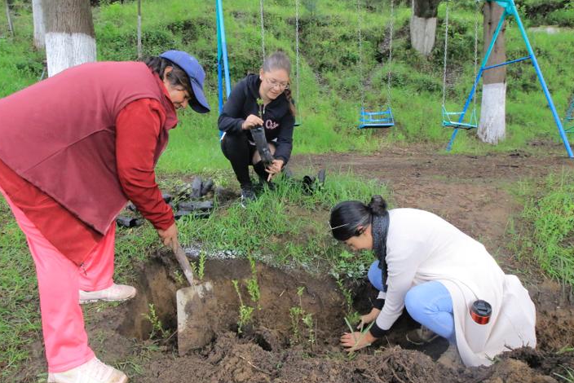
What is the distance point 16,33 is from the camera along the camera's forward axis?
10.7m

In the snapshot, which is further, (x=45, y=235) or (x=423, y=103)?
(x=423, y=103)

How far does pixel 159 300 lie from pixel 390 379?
1683 millimetres

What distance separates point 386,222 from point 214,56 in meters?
8.12

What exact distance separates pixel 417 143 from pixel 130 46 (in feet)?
21.7

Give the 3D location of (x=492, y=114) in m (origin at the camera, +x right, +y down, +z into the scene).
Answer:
(3.52, -1.31, 7.23)

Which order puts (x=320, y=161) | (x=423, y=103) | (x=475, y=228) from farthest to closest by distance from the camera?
(x=423, y=103) → (x=320, y=161) → (x=475, y=228)

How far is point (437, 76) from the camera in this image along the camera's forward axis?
10105 mm

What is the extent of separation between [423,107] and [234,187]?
5.90 meters

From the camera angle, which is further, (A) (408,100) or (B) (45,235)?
(A) (408,100)

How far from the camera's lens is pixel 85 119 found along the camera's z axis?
1769mm

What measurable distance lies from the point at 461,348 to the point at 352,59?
9.15 m

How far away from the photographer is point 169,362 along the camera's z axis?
2134 millimetres

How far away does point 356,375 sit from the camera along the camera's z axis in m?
1.92

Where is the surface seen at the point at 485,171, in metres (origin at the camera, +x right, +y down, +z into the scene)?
(2.35, -0.23, 4.97)

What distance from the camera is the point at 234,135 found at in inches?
140

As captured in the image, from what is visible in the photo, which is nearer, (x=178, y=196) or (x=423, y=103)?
(x=178, y=196)

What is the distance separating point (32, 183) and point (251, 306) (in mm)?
1708

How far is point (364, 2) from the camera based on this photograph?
14.4 meters

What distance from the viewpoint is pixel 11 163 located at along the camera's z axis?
1.66m

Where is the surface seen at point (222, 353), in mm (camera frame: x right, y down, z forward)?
(-341, 866, 2201)

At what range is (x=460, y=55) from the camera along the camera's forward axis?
35.3ft

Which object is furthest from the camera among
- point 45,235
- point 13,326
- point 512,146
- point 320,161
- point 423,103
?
point 423,103
